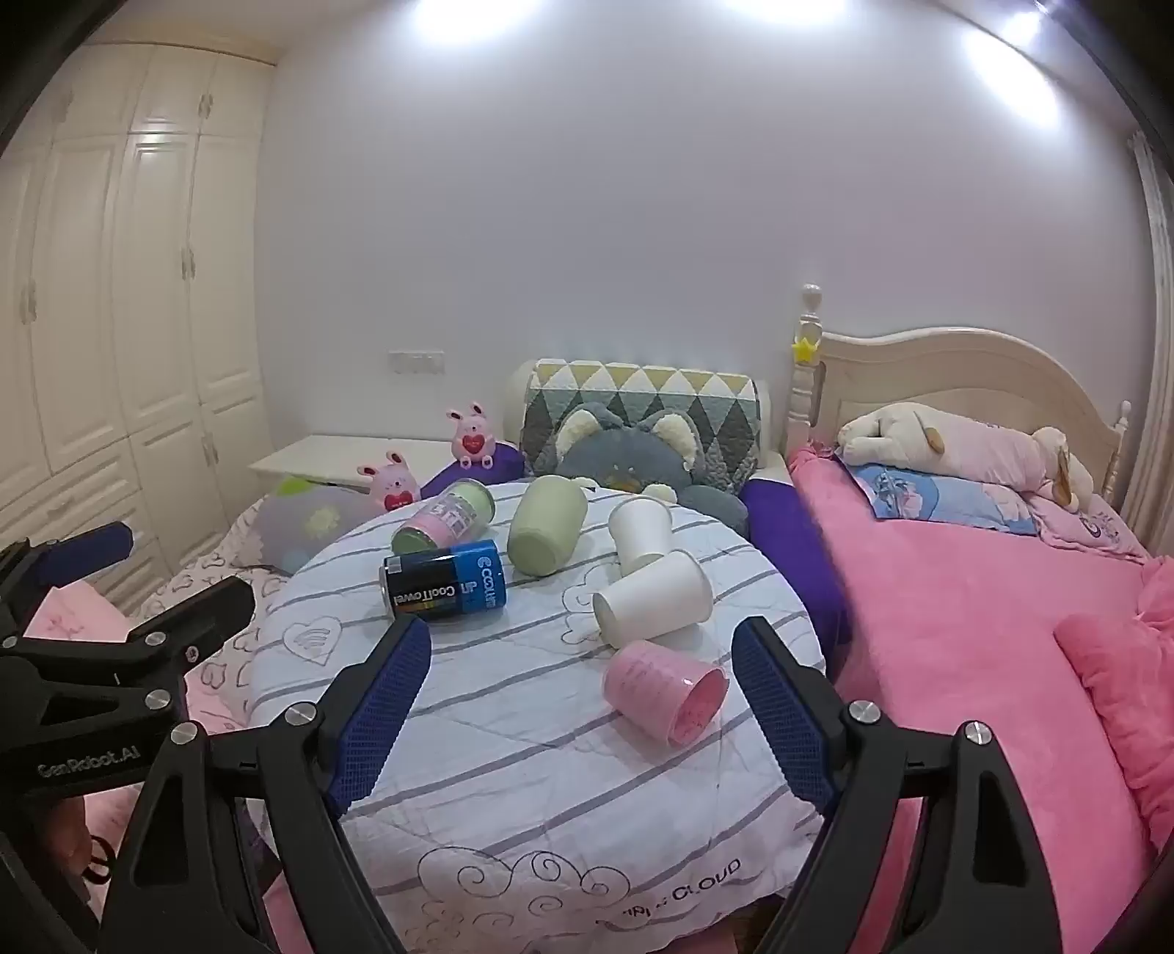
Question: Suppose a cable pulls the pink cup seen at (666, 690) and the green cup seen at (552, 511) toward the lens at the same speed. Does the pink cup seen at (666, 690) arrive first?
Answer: yes

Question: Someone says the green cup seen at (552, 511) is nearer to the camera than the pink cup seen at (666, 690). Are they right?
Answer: no

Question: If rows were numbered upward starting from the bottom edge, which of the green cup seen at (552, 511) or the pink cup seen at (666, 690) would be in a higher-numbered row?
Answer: the green cup

